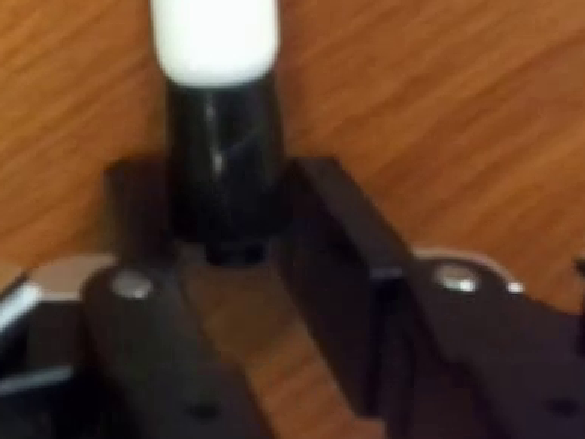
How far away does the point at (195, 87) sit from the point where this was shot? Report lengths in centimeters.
I'd estimate 15.8 cm.
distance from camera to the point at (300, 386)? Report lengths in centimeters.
Maybe 10.6 cm.
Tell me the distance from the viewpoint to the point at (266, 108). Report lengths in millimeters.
It's roughly 163 mm from the lens.
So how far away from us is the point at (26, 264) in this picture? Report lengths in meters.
It's about 0.175 m away.
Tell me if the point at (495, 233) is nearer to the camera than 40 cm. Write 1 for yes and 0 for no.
1
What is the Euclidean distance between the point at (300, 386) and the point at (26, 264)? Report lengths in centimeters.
Straight line: 8.2 cm.
